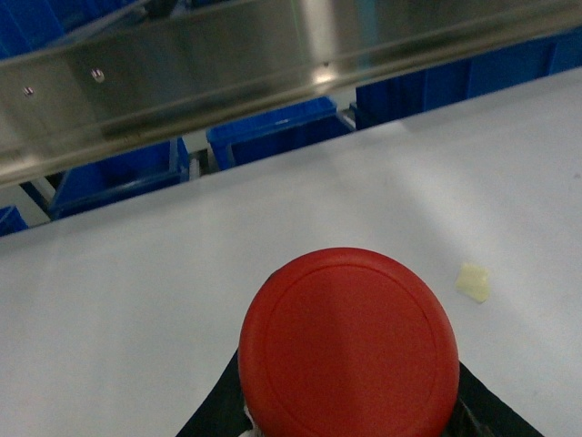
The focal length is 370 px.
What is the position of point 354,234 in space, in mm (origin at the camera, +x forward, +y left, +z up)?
(343, -50, -7)

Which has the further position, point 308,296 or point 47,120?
point 47,120

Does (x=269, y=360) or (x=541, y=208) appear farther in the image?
(x=541, y=208)

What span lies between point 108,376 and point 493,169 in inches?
15.61

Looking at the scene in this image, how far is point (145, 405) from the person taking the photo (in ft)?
0.86

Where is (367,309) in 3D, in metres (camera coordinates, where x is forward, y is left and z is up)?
(0.067, -0.012, -0.015)

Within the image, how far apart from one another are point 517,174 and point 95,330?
419 millimetres

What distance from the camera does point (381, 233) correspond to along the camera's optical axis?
339 mm

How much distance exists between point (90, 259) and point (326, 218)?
0.24 metres

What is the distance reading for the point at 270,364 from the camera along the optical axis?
63mm

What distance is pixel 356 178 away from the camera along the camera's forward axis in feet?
1.30

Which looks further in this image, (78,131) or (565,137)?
(565,137)

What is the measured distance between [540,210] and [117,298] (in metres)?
0.39

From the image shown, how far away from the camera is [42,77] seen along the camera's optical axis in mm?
295

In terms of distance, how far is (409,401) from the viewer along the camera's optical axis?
6.1 cm

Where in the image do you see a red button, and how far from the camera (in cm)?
(350, 350), 6.5 cm

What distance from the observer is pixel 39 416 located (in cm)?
26.8

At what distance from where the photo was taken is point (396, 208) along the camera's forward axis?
0.36 metres
